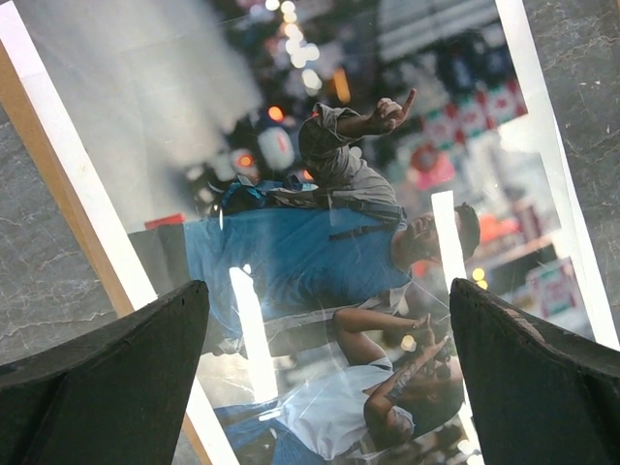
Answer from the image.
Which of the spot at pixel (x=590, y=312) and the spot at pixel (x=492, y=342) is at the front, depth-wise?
That would be the spot at pixel (x=492, y=342).
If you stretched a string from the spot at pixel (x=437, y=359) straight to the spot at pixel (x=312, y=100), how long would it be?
Around 7.6 inches.
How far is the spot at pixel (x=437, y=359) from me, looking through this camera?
Somewhere near 11.2 inches.
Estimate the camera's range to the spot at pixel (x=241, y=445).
Estimated at 11.2 inches.
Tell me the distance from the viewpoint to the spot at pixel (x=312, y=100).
Around 10.1 inches.
